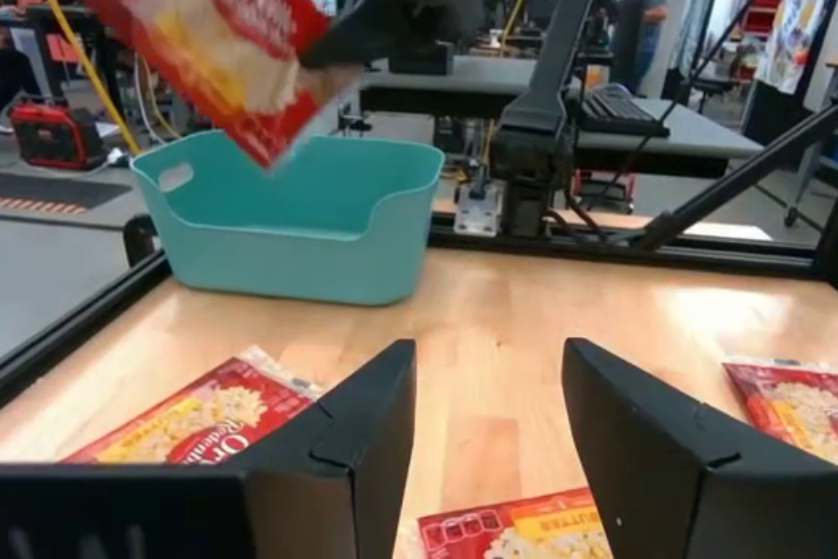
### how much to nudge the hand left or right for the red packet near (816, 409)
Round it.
right by 26 cm

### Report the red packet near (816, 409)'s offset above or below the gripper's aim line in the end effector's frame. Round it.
down by 16 cm

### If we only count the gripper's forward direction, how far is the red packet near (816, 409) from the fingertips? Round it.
22 cm

